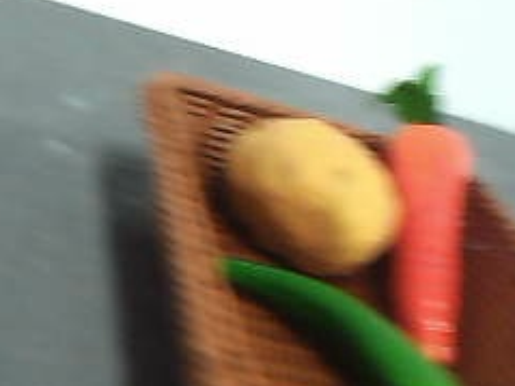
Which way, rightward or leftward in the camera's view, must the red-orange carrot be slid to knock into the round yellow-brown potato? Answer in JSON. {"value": "leftward"}
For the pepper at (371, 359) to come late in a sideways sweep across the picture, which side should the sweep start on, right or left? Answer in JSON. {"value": "left"}
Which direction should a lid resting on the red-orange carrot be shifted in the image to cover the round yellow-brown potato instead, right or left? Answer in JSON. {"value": "left"}
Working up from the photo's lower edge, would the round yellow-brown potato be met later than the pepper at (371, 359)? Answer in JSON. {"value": "yes"}
